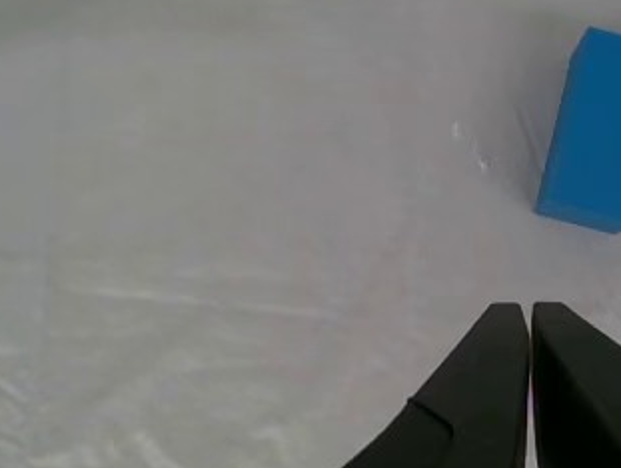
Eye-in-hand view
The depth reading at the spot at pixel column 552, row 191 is 313 mm.
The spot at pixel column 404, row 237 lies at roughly 359 mm from the camera.
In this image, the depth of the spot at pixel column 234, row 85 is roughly 377 mm.
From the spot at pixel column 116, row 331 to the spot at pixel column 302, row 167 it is 111 mm.
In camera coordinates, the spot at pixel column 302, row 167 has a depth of 369 mm.
